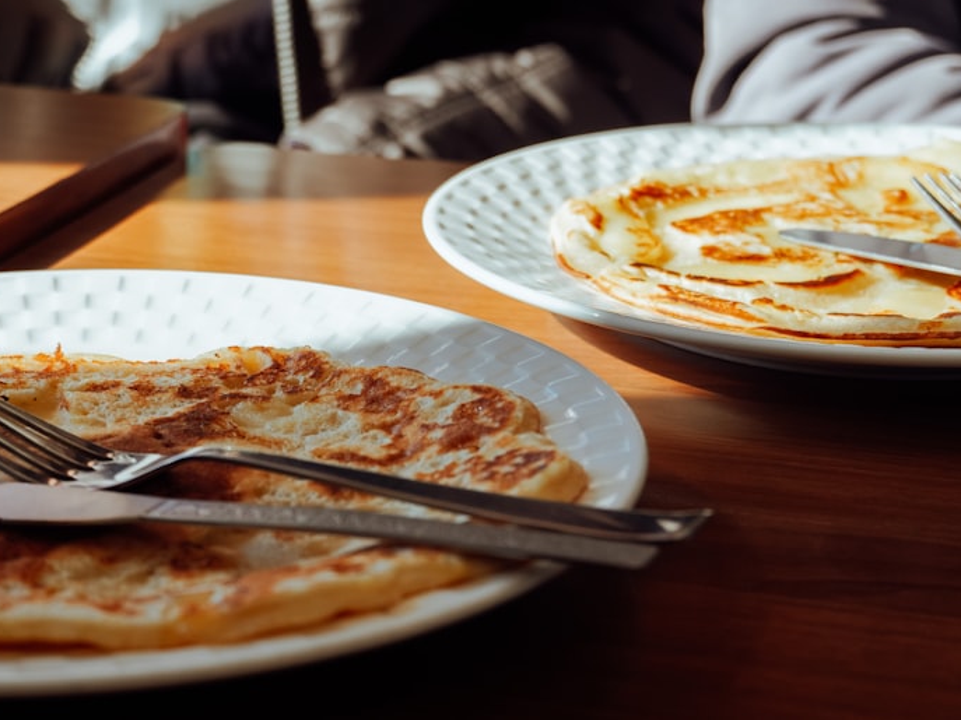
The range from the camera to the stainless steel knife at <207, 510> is 19.0 inches.
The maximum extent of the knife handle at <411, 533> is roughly 4.5 inches.
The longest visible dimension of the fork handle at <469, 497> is 4.8 inches.
